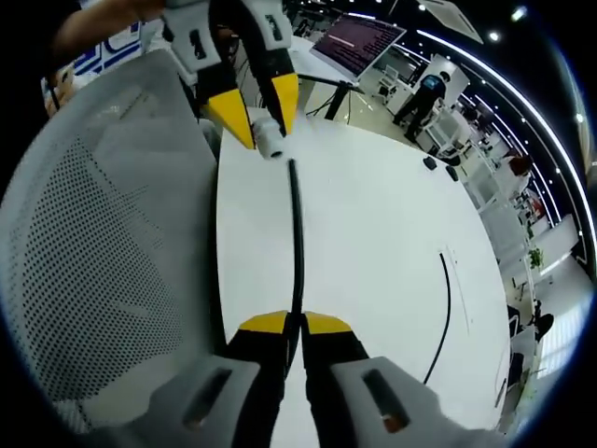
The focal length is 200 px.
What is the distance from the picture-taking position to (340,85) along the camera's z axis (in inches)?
16.10

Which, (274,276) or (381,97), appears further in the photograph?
(381,97)

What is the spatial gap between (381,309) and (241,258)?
237 millimetres

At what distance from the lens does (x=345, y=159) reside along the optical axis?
17.73 inches

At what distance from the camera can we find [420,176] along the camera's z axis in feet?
1.88

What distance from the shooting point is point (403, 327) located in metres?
0.28

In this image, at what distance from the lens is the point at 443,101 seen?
206.1 centimetres

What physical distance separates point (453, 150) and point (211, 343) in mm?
3059

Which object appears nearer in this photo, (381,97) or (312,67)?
(312,67)

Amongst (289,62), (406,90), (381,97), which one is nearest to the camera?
(289,62)

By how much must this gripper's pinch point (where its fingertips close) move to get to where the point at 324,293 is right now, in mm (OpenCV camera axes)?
(32, 34, 145)

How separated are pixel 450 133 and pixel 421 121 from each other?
914 mm

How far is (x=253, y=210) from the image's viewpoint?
0.30 m

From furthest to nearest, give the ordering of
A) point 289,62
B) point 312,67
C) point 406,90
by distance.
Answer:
point 406,90, point 312,67, point 289,62

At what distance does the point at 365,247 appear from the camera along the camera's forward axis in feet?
1.10

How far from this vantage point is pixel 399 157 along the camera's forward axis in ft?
1.92

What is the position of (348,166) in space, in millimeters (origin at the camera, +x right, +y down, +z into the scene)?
(116, -142, 439)

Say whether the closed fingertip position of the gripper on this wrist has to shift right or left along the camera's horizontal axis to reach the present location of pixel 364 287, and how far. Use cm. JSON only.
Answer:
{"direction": "right", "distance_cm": 10.1}

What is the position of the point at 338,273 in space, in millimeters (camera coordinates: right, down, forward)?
(60, 72, 294)

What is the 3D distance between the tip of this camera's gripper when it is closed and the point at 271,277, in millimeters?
138

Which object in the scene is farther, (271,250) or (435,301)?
(435,301)

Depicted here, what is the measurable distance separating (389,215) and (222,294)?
1.197ft

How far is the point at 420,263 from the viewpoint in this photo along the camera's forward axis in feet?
1.21

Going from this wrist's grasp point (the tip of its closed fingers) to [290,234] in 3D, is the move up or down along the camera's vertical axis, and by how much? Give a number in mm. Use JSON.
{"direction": "up", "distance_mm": 50}

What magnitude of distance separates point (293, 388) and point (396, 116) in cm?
405.9

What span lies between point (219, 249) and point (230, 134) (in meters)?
0.26

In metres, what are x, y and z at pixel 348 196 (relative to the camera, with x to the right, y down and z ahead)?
(0.099, -0.061, 0.386)
